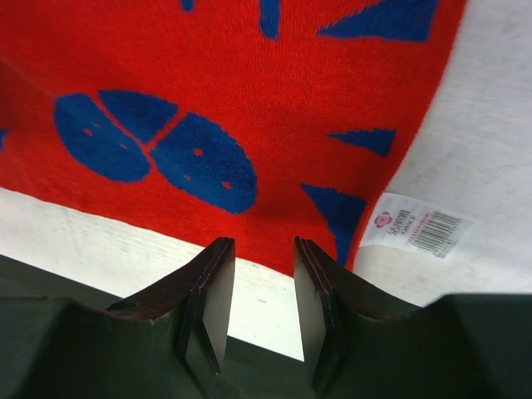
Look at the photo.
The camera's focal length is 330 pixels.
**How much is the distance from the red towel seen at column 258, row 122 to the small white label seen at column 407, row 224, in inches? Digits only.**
3.4

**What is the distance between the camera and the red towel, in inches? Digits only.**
5.7

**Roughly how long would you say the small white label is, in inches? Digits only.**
1.7

